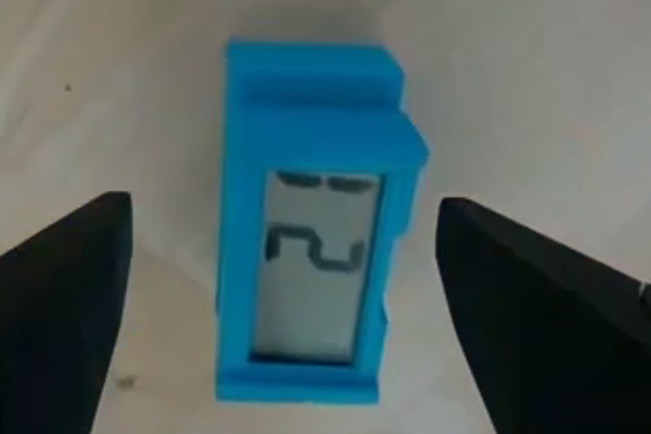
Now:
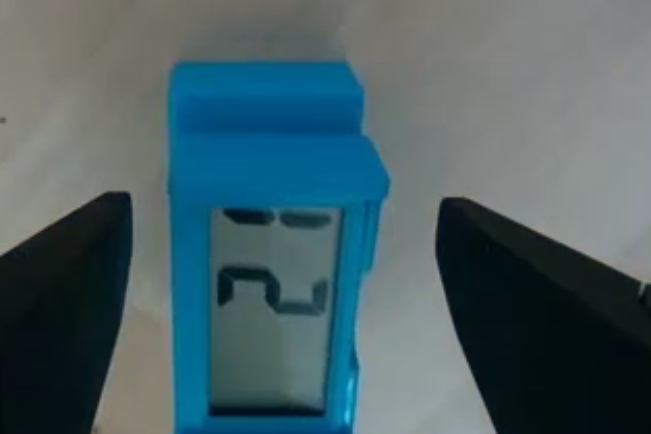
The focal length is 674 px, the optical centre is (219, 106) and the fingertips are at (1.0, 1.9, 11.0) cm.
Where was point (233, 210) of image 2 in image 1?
[285, 173]
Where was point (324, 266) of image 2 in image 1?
[363, 228]
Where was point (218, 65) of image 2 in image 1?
[270, 44]
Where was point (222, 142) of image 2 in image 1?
[275, 112]
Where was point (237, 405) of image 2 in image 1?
[275, 352]
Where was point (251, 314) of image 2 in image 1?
[295, 269]
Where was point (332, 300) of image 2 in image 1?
[368, 259]
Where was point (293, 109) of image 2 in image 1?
[341, 84]
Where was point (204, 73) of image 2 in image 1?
[258, 51]
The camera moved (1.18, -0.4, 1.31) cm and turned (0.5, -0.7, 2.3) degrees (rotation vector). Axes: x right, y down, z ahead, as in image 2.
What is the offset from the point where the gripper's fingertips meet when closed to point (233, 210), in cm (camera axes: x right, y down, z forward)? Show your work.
Match in image 1: (285, 173)
Lens distortion: small
Without the rotation = (285, 173) rotated by (-0.5, 0.7, -2.3) degrees = (296, 176)
Parallax in x = 296 - 233 = 63 px
Pixels from centre = 296 - 219 = 77 px
Depth = (focal length · move right - pixels from centre · move ahead) / parallax = (674 · 1.18 - 77 · 1.31) / 63 = (795.32 - 100.87) / 63 = 694.45 / 63 = 11.0 cm
Right of the camera = (x - centre x) · depth / focal length = (233 - 219) · 11.0 / 674 = 0.2 cm
Down from the camera = (y - centre y) · depth / focal length = (210 - 106) · 11.0 / 674 = 1.7 cm
Offset = (right, down, depth) - fingertips = (0.2, 1.7, 11.0) - (1.0, 1.9, 11.0) = (-0.8, -0.2, 0.0) cm
Between the fingers? yes
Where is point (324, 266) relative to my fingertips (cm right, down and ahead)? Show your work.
Match in image 1: (363, 228)
Lens distortion: small
Without the rotation = (363, 228) rotated by (-0.5, 0.7, -2.3) degrees = (377, 228)
Parallax in x = 377 - 324 = 53 px
Pixels from centre = 377 - 219 = 158 px
Depth = (focal length · move right - pixels from centre · move ahead) / parallax = (674 · 1.18 - 158 · 1.31) / 53 = (795.32 - 206.98) / 53 = 588.34 / 53 = 11.1 cm
Right of the camera = (x - centre x) · depth / focal length = (324 - 219) · 11.1 / 674 = 1.7 cm
Down from the camera = (y - centre y) · depth / focal length = (266 - 106) · 11.1 / 674 = 2.6 cm
Offset = (right, down, depth) - fingertips = (1.7, 2.6, 11.1) - (1.0, 1.9, 11.0) = (0.7, 0.7, 0.1) cm
Between the fingers? yes
